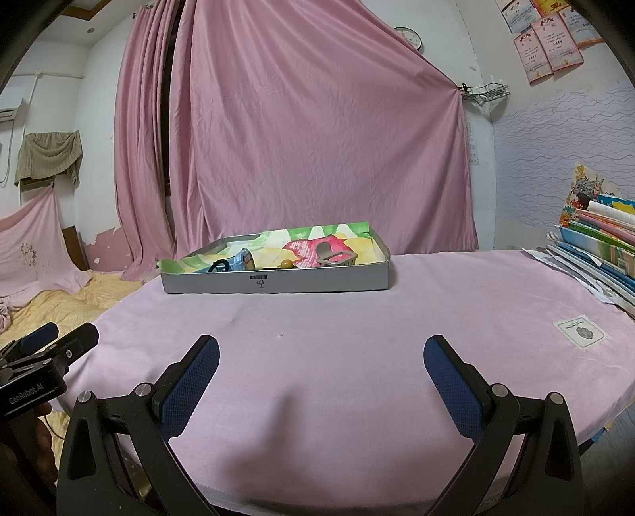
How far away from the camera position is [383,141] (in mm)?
1009

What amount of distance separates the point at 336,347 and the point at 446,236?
3.647ft

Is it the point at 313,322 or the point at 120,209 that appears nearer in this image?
the point at 313,322

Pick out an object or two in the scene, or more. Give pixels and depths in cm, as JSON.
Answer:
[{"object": "grey tray", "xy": [278, 282], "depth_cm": 30.1}, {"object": "pink cloth", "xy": [337, 349], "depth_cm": 19.7}]

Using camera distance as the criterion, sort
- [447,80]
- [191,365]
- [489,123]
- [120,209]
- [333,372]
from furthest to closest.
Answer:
[120,209], [489,123], [447,80], [333,372], [191,365]

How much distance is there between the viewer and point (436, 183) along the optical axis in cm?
101.1

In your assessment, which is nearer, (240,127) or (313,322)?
(313,322)

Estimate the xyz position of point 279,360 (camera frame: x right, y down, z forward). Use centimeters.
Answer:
(-3.3, 7.6, 18.9)

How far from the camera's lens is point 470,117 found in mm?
965

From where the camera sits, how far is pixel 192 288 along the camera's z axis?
1.057 feet

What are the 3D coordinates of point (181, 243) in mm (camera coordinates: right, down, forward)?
(-730, -130, 1147)

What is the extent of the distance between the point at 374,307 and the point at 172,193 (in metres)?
1.261

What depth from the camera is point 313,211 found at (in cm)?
110.8

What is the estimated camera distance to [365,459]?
0.326ft

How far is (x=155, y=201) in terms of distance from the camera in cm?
124.9

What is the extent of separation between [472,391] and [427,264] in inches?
13.00

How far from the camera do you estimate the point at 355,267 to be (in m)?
0.285

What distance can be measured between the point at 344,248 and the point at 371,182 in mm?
741
